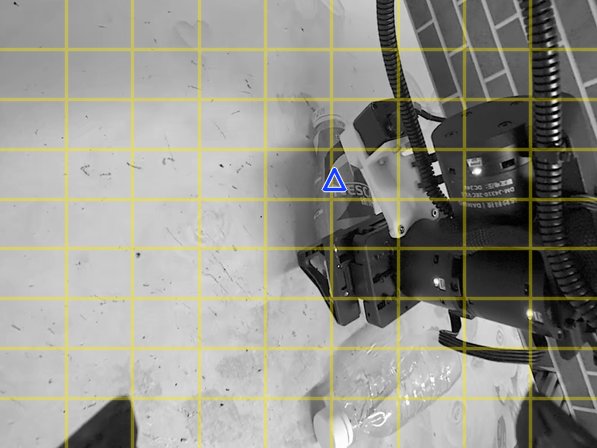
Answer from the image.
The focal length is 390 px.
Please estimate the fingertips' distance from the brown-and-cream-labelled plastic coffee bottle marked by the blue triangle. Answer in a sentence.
The brown-and-cream-labelled plastic coffee bottle marked by the blue triangle lies roughly 0.248 m from the fingertips.

